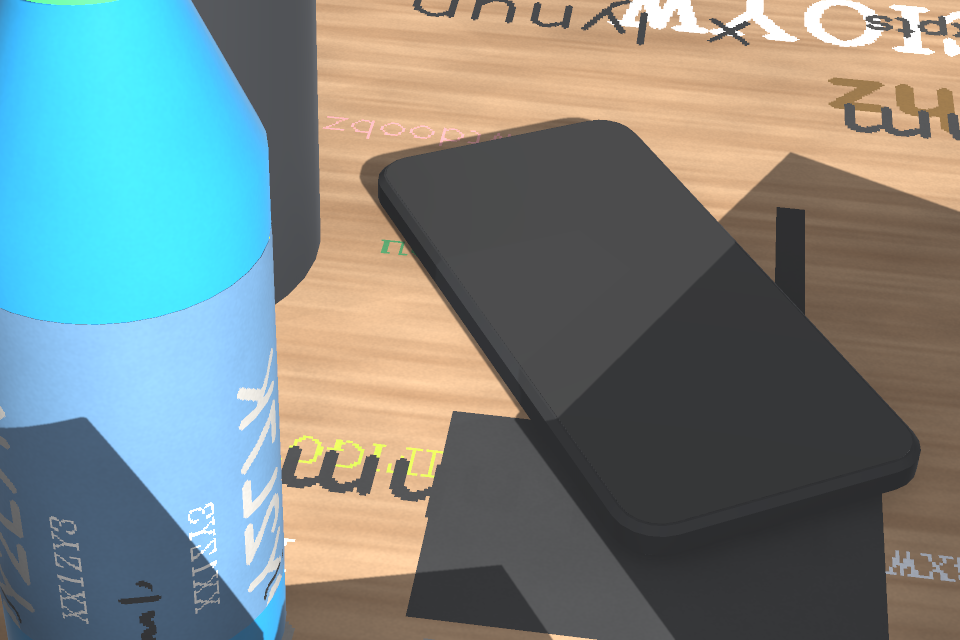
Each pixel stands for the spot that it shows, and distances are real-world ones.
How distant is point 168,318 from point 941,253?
241 millimetres

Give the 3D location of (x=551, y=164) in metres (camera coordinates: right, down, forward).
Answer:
(0.018, -0.039, 0.484)

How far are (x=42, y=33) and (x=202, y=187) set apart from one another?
0.032 meters

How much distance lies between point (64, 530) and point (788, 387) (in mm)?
168

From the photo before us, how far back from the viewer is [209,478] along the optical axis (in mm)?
317

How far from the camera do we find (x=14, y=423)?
307 mm

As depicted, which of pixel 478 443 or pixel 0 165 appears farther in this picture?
pixel 478 443

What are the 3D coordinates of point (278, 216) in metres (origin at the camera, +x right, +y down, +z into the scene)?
(-0.046, -0.023, 0.434)

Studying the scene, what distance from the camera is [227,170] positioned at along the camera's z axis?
0.290 metres

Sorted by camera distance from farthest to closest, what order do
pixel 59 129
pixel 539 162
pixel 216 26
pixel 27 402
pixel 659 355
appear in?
1. pixel 539 162
2. pixel 659 355
3. pixel 216 26
4. pixel 27 402
5. pixel 59 129

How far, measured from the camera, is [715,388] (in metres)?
0.414

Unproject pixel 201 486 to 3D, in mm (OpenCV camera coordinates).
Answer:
(-46, 27, 316)

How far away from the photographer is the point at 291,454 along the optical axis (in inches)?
15.91

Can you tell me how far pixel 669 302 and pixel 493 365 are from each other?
0.044 meters

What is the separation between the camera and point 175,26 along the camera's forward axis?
28.2 centimetres

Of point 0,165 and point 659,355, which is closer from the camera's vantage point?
point 0,165

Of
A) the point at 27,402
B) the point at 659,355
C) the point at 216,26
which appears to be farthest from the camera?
the point at 659,355

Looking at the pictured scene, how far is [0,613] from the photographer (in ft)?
1.197

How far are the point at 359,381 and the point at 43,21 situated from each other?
165 millimetres

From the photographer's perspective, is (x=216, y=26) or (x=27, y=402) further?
(x=216, y=26)

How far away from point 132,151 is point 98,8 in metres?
0.021

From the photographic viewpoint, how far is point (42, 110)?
0.909 feet

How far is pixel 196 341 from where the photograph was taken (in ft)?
0.981
